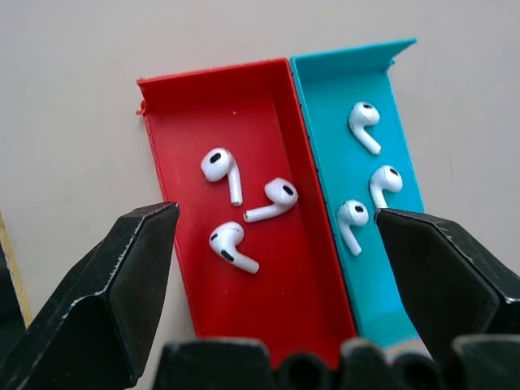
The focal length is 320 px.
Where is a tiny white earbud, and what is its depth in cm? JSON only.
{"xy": [217, 164], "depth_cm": 16.0}
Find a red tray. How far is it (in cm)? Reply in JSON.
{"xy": [240, 109], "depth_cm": 17.8}
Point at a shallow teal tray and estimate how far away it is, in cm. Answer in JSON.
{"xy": [333, 80], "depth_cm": 18.9}
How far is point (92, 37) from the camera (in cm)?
16.9
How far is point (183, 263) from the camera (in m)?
0.165
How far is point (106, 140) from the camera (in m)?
0.166
